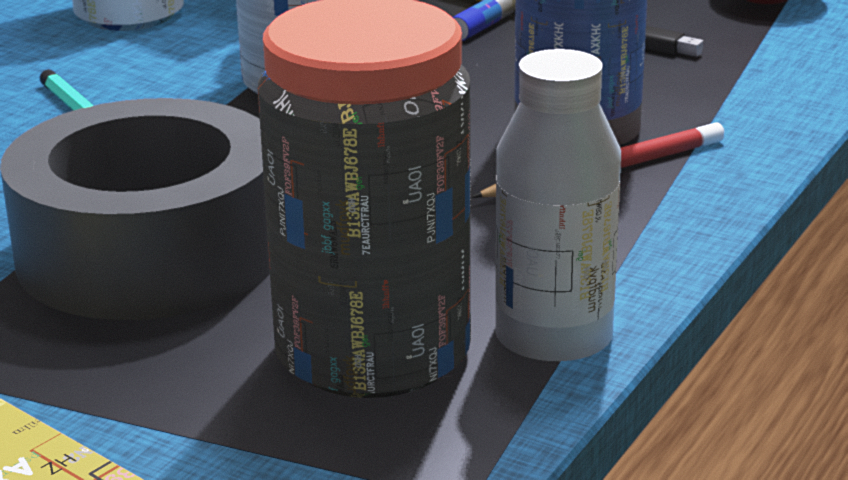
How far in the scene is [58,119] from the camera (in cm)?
73.5

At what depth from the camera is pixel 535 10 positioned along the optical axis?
0.79 meters

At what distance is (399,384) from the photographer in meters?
0.61

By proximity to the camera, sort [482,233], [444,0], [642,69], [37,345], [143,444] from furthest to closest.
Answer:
[444,0]
[642,69]
[482,233]
[37,345]
[143,444]

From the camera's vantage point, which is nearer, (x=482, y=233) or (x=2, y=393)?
(x=2, y=393)

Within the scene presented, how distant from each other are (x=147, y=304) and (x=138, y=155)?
0.10 meters

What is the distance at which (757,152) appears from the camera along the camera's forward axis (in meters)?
0.81

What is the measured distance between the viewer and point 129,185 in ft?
2.46

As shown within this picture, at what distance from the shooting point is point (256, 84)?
34.05 inches

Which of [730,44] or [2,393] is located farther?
[730,44]

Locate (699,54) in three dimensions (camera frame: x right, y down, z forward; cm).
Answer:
(15.0, -10.1, 91.5)

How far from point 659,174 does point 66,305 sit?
11.14 inches

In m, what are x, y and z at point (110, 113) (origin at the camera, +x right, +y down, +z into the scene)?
(-0.138, -0.056, 0.740)

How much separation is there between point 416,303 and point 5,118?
343 millimetres

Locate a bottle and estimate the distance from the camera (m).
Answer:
(557, 212), 0.613 m

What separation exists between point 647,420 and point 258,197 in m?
0.18

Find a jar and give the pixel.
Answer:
[367,194]

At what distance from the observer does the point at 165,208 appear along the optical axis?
2.154ft

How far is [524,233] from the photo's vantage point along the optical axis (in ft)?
2.04
